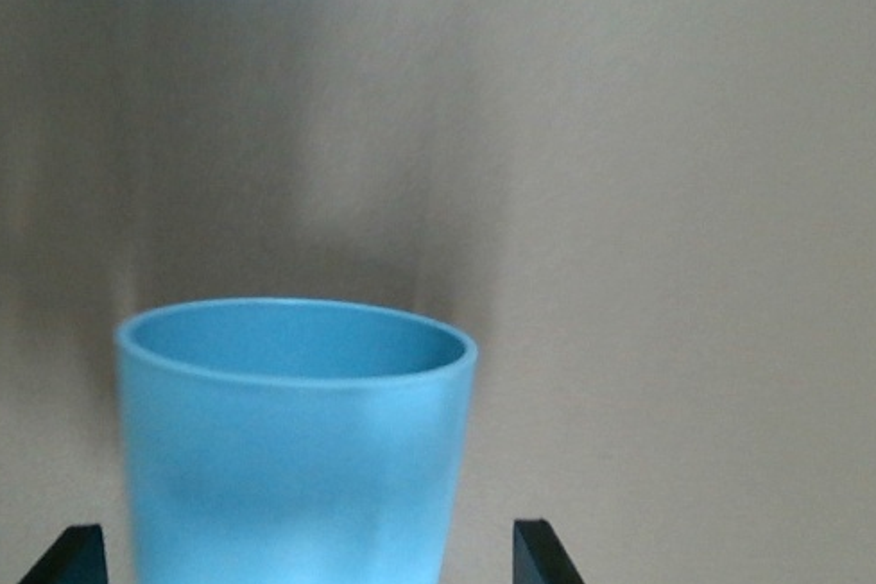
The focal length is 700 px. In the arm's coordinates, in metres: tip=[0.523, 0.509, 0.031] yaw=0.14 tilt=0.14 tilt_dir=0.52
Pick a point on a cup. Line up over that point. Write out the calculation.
Cup: at (291, 491)
Going straight down, the gripper lands at: (311, 548)
Error right in the picture ≈ -0.006 m
Error up in the picture ≈ 0.025 m
Picture right, in the arm's axes = (cos(yaw), sin(yaw)) = (cos(0.14), sin(0.14)) = (0.990, 0.140)
Picture up, in the arm's axes = (-sin(yaw), cos(yaw)) = (-0.140, 0.990)
Move = error right · picture right + error up · picture up = -0.006 · (0.990, 0.140) + 0.025 · (-0.140, 0.990) = (-0.009, 0.024) m
Goal = tip + move = (0.523, 0.509) + (-0.009, 0.024) = (0.514, 0.533) m
Distance to move = √((-0.009)² + 0.024²) = 0.026 m
Lined up before moving (within 0.02 m)? 0.026 ≥ 0.02, so no
